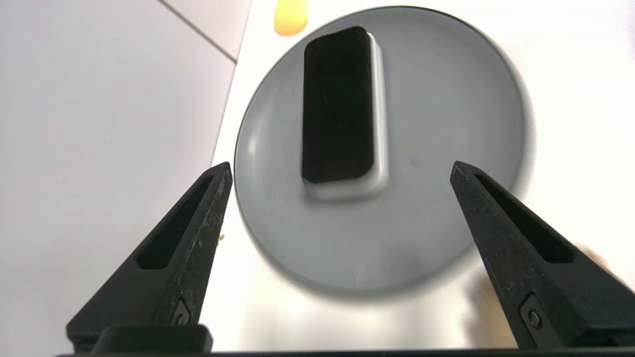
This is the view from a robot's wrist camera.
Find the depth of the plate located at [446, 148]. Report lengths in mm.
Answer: 223 mm
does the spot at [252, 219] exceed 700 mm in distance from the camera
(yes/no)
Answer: no
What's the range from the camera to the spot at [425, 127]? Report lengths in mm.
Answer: 235 mm
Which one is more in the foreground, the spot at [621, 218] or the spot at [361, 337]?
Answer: the spot at [621, 218]
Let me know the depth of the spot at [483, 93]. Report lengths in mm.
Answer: 216 mm
